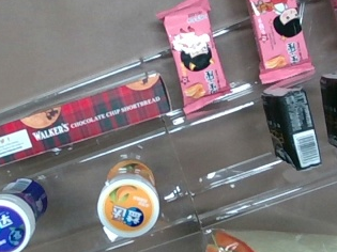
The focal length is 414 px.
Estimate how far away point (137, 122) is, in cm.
41.3
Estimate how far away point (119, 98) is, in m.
0.41
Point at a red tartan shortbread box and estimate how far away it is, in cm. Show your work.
Pixel: (56, 130)
Endpoints: (50, 108), (63, 146)
Apparent size = √((63 - 50)² + (146 - 108)²) = 40 px
Real size ≈ 4.1 cm
Depth = focal length · real size / apparent size = 414 · 4.1 / 40 = 42.4 cm
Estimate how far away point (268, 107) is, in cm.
40.8
